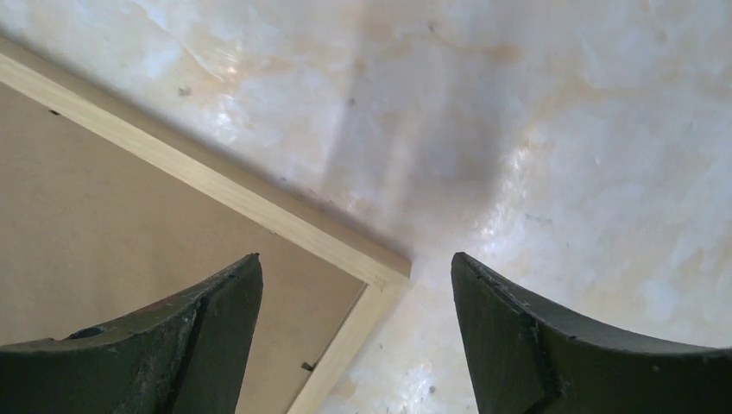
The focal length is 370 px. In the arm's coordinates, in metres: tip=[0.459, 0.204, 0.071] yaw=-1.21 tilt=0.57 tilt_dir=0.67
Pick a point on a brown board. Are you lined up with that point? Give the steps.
Brown board: pixel (115, 236)
Spot straight below the gripper: (376, 217)
Gap right in the image ≈ -0.166 m
Gap up in the image ≈ -0.025 m
Image right, in the arm's axes = (cos(yaw), sin(yaw)) = (cos(-1.21), sin(-1.21)) = (0.353, -0.936)
Image up, in the arm's axes = (-sin(yaw), cos(yaw)) = (0.936, 0.353)
Move = gap right × image right + gap up × image up = -0.166 × (0.353, -0.936) + (-0.025) × (0.936, 0.353) = (-0.082, 0.147) m
New position = tip + move = (0.459, 0.204) + (-0.082, 0.147) = (0.377, 0.351) m
Distance to move = √((-0.082)² + 0.147²) = 0.168 m
Lined up (within 0.02 m)? 0.168 ≥ 0.02, so no
